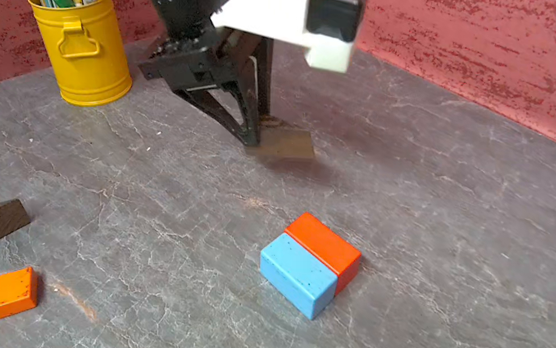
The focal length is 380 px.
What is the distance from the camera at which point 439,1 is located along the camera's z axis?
54.8 cm

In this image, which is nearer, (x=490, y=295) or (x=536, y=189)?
(x=490, y=295)

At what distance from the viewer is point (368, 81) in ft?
1.868

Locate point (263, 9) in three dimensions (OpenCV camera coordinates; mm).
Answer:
(-9, -93, 236)

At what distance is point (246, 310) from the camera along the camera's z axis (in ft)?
0.973

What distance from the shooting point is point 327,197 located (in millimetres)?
390

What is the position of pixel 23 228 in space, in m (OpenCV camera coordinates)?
(-0.234, 0.047, 0.343)

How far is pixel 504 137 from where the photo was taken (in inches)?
18.81

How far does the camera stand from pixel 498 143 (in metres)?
0.470

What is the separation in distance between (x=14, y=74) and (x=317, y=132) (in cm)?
49.7

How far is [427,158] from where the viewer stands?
445 mm

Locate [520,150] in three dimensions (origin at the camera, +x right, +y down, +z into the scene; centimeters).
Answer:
(28.6, -2.5, 46.1)

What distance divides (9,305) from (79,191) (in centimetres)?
12.7

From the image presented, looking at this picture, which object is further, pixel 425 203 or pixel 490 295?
pixel 425 203

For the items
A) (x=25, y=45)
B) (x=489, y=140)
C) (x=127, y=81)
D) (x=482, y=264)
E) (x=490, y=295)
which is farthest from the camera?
(x=25, y=45)

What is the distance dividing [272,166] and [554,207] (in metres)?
0.289

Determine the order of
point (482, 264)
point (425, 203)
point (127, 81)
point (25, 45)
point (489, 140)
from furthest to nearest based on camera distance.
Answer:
point (25, 45)
point (127, 81)
point (489, 140)
point (425, 203)
point (482, 264)

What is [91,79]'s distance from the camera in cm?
47.2

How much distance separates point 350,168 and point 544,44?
0.922 feet

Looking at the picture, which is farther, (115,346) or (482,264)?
(482,264)

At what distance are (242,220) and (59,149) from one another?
232mm

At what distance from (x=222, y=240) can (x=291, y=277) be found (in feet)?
0.281

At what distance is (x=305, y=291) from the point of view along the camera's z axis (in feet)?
0.917
